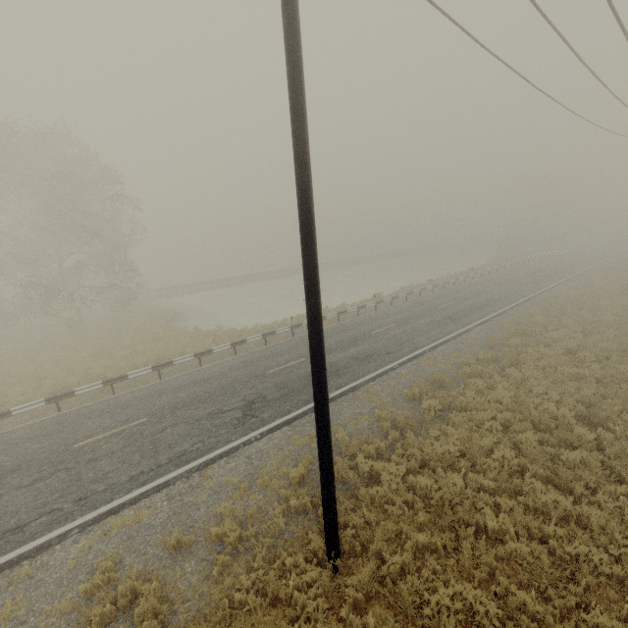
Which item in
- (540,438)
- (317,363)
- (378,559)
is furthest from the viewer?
(540,438)

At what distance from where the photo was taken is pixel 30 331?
2711 cm

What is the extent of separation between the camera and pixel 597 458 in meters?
8.24

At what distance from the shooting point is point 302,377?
14047 mm

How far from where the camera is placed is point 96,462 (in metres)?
9.52

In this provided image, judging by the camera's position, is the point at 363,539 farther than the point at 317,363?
Yes

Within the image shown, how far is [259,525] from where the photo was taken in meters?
7.27

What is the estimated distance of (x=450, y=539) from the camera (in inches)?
259

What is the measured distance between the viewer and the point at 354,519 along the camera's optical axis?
282 inches

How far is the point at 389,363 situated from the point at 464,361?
3354mm

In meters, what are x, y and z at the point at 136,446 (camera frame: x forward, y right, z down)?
(10.12, -5.71, 4.28)

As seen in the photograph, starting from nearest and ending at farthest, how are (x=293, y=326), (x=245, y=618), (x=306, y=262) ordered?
(x=306, y=262), (x=245, y=618), (x=293, y=326)

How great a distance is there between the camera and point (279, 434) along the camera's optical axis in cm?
1052

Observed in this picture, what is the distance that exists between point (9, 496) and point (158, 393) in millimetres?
5605

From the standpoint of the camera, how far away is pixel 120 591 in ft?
19.2

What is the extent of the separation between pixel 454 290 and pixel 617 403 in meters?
19.6

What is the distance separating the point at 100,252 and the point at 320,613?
107 feet

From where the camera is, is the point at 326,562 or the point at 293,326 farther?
the point at 293,326

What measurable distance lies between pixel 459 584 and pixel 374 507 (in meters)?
2.58

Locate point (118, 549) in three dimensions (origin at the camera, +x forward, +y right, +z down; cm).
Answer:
(696, -434, 523)

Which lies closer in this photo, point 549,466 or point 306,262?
point 306,262
